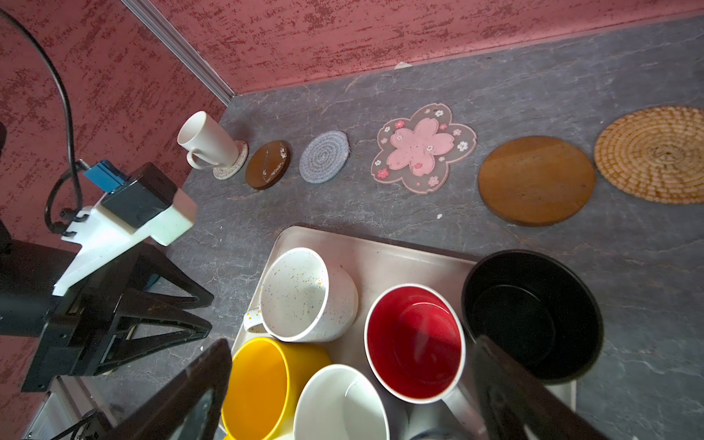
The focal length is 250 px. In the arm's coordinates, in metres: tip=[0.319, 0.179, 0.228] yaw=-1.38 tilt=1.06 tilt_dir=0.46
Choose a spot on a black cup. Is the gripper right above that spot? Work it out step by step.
Black cup: pixel (534, 316)
Where the gripper would land: (433, 367)
Gap right in the picture ≈ 0.098 m
Gap up in the picture ≈ 0.040 m
Picture right, in the arm's axes = (cos(yaw), sin(yaw)) = (cos(-1.38), sin(-1.38)) = (0.190, -0.982)
Picture up, in the arm's axes = (-sin(yaw), cos(yaw)) = (0.982, 0.190)
Move = gap right · picture right + gap up · picture up = 0.098 · (0.190, -0.982) + 0.040 · (0.982, 0.190) = (0.058, -0.089) m
Goal = tip + move = (0.319, 0.179) + (0.058, -0.089) = (0.377, 0.090) m
Length of the move = √(0.058² + (-0.089)²) = 0.106 m
Lined up (within 0.02 m)? 0.106 ≥ 0.02, so no
